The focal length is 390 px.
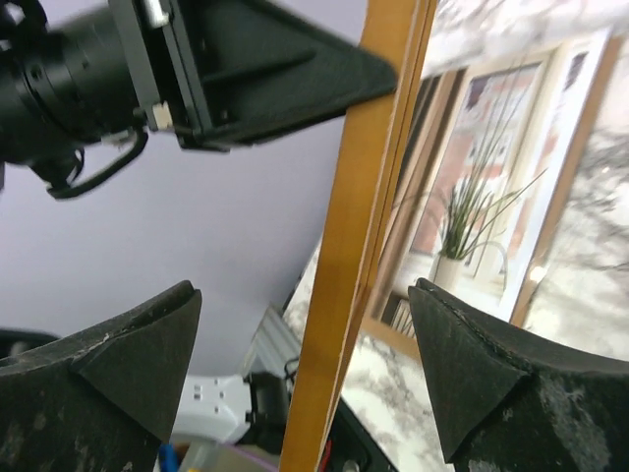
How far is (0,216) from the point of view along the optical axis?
55.3 cm

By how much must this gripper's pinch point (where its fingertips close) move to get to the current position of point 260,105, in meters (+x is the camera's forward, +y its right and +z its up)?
(0.020, -0.019, 0.078)

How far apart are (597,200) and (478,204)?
0.127 m

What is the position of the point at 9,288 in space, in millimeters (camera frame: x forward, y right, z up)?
(586, -475, -77)

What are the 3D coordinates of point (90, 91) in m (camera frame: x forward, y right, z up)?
(0.171, -0.102, 0.066)

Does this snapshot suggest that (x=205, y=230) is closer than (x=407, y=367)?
No

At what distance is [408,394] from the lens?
462 mm

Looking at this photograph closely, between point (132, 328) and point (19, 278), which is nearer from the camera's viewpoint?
point (132, 328)

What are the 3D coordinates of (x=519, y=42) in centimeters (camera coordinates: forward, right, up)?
(50.7, 26.9, 26.1)

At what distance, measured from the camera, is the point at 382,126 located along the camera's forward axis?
0.169 meters

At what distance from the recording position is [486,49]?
0.551 meters

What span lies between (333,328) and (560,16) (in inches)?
20.35

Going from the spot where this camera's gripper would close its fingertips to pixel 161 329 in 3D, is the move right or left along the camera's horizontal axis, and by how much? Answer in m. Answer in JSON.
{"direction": "left", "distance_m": 0.041}

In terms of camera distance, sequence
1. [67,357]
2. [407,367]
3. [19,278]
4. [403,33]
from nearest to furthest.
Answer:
[67,357]
[403,33]
[407,367]
[19,278]

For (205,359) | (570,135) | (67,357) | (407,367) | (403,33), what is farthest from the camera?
(205,359)

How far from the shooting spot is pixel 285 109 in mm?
168

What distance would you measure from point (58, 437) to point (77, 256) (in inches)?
25.25

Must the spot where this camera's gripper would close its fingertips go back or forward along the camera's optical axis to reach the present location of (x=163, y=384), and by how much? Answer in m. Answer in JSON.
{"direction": "back", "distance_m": 0.034}

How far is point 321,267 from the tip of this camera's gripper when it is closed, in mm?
37

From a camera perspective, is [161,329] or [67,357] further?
[161,329]

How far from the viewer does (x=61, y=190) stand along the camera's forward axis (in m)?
0.222

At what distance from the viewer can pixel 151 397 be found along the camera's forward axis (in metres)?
0.108

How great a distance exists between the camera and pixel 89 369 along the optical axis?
0.260 ft

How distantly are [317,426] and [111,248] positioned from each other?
55.6 cm

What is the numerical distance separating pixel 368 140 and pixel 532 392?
12.9 centimetres

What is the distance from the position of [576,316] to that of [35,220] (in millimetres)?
706

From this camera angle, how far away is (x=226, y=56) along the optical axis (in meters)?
0.168
